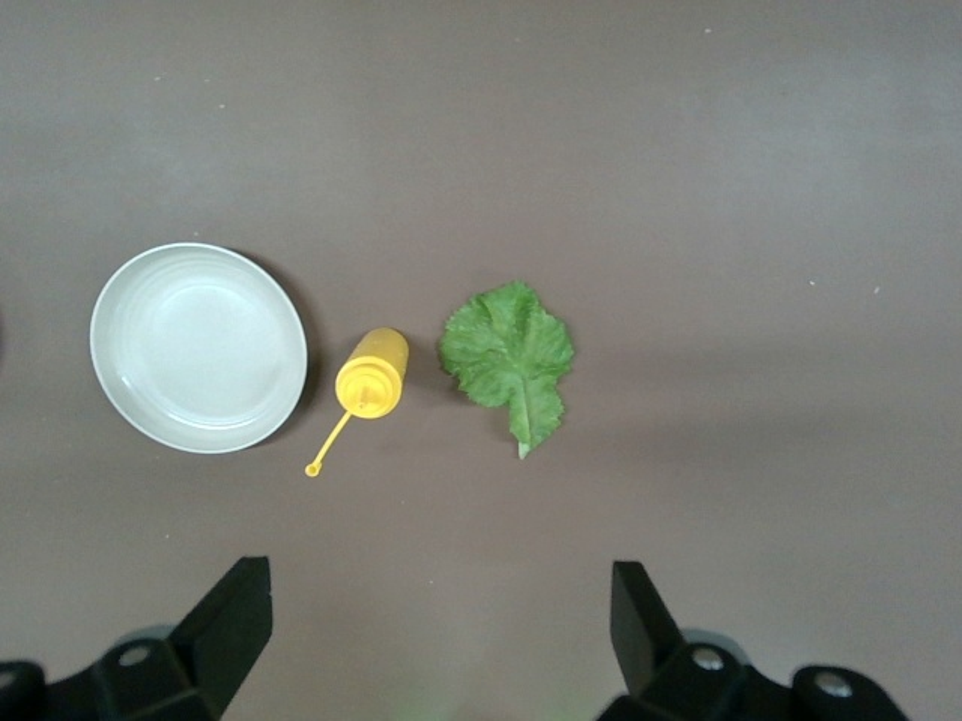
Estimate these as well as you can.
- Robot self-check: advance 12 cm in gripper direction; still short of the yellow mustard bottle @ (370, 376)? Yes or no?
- Yes
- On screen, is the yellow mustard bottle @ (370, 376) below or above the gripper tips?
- Above
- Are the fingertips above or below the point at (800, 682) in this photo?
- Above
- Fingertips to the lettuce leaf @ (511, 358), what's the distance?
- Approximately 37.8 cm
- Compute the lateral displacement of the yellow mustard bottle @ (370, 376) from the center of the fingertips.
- 6.9 cm left
